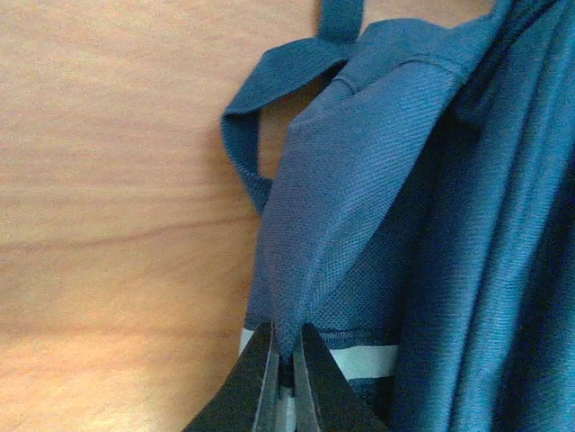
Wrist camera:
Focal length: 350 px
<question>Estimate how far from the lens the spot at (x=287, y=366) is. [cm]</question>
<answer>8.4</answer>
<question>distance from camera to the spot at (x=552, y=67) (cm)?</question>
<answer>9.4</answer>
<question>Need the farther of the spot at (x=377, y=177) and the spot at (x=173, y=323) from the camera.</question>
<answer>spot at (x=173, y=323)</answer>
